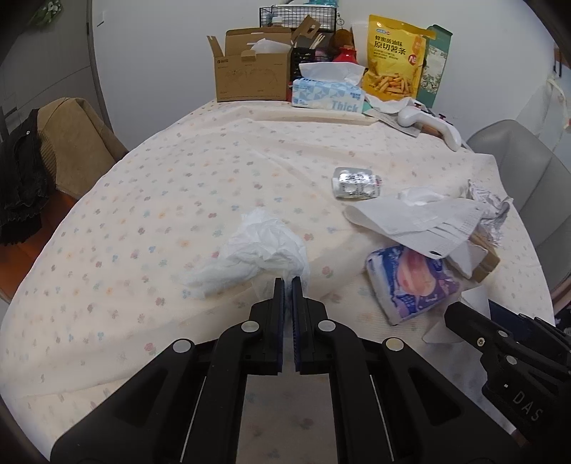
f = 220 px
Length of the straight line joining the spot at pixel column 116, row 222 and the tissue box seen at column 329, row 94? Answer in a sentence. The distance from the spot at pixel column 116, row 222 to the tissue box seen at column 329, row 94 is 394 mm.
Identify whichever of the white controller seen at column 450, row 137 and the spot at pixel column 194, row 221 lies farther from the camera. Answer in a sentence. Of the white controller seen at column 450, row 137 and the spot at pixel column 194, row 221, the more distant from the viewpoint is the white controller seen at column 450, row 137.
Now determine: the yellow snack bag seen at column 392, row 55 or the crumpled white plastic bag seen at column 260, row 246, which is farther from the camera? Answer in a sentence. Of the yellow snack bag seen at column 392, row 55 and the crumpled white plastic bag seen at column 260, row 246, the one with the larger depth is the yellow snack bag.
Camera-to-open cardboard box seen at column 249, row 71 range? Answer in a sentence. The camera depth at the open cardboard box seen at column 249, row 71 is 371 mm.
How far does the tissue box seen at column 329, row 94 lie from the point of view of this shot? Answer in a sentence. The distance from the camera to the tissue box seen at column 329, row 94 is 349 mm.
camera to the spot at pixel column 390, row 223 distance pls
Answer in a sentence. The spot at pixel column 390, row 223 appears at a camera distance of 155 mm.
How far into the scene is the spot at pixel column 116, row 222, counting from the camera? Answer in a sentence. Measured from the camera, the spot at pixel column 116, row 222 is 180 mm away.
